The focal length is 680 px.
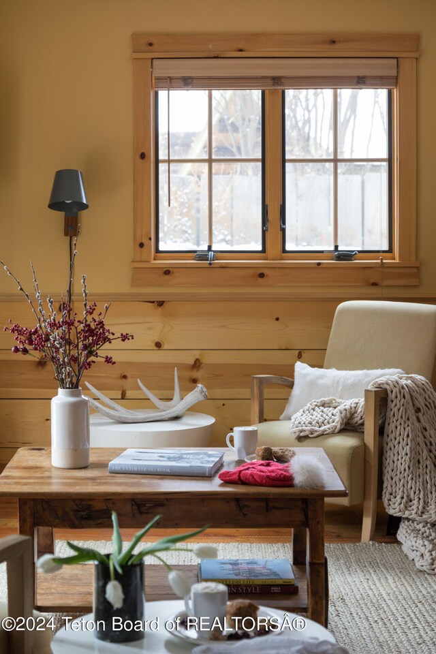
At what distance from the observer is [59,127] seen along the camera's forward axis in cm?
363

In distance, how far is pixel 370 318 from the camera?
3182 millimetres

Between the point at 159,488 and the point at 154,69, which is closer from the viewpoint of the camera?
the point at 159,488

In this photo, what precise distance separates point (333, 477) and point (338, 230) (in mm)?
2125

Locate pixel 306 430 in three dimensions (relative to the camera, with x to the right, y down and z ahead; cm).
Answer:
(35, 41, 271)

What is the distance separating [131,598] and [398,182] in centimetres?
299

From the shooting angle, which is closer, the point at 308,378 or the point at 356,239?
the point at 308,378

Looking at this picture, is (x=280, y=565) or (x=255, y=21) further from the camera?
(x=255, y=21)

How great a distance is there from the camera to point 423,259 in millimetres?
3637

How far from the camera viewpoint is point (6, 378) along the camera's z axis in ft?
12.1

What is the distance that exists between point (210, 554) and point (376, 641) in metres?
1.01

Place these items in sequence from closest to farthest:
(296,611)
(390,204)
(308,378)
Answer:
(296,611), (308,378), (390,204)

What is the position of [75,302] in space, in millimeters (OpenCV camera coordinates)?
(-765, -134, 3678)

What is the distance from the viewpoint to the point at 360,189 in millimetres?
3725

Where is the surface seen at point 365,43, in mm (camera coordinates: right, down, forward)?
(773, -1488, 3580)

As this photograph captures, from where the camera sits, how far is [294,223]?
3730 mm

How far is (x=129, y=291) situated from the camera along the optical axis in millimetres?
3660

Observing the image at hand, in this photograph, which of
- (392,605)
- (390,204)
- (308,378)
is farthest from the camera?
(390,204)

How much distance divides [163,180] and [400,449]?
196 centimetres

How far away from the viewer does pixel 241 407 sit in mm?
3676

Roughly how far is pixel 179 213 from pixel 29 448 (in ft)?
6.03

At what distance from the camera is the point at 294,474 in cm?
177

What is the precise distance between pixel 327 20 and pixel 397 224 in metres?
1.13
